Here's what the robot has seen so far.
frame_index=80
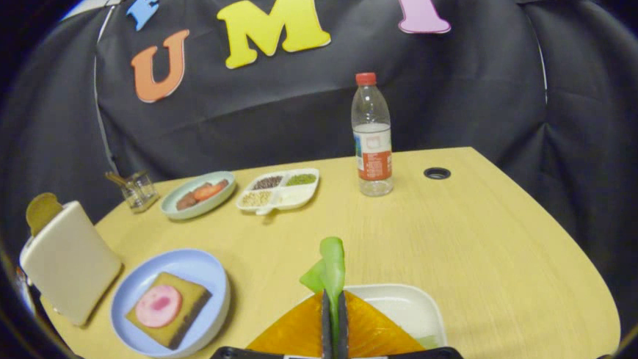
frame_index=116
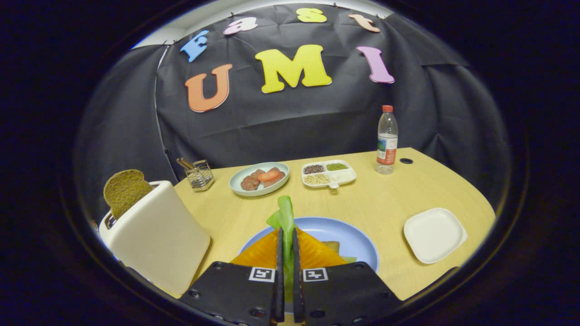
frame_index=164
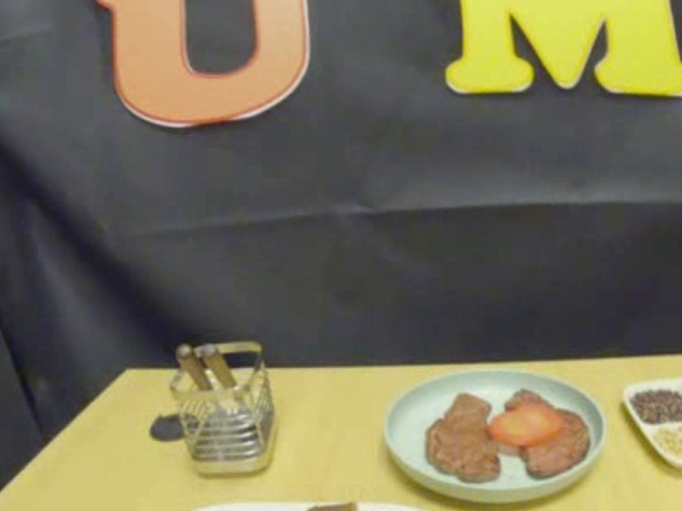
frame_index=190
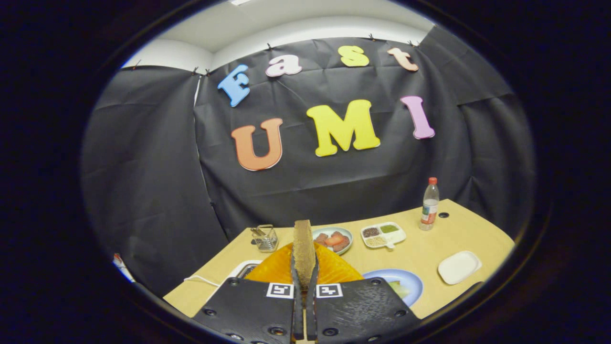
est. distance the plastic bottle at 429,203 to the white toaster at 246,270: 60.7 cm
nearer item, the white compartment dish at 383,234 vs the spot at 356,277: the spot at 356,277
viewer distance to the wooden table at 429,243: 35.3 cm
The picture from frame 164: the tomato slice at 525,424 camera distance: 46.8 cm
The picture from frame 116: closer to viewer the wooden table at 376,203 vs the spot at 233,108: the wooden table at 376,203
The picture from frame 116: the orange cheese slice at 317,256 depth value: 8.5 cm
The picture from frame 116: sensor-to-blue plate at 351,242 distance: 18.8 cm
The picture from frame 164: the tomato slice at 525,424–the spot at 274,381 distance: 33.6 cm
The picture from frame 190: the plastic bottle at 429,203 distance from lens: 42.3 cm
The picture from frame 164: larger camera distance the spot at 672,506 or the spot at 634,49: the spot at 634,49
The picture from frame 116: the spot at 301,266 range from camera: 7.1 cm
